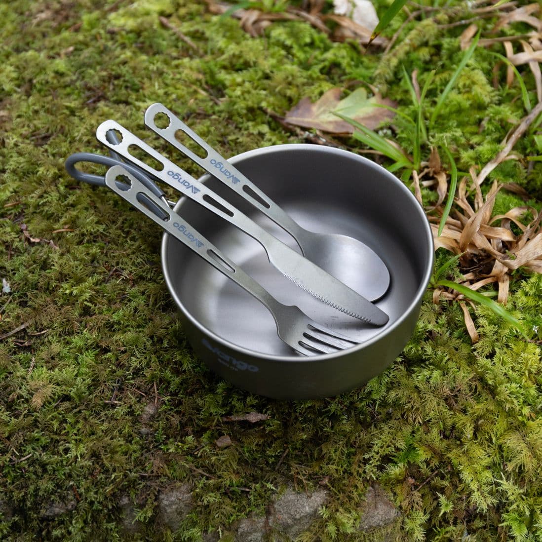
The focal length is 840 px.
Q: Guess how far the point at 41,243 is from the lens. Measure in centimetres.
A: 47.0 centimetres
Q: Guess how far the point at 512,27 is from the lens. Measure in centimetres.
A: 56.2 centimetres
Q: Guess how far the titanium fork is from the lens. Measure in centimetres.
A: 39.5 centimetres
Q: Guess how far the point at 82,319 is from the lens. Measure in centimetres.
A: 43.9 centimetres
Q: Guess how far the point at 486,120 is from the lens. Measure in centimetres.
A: 51.6 centimetres
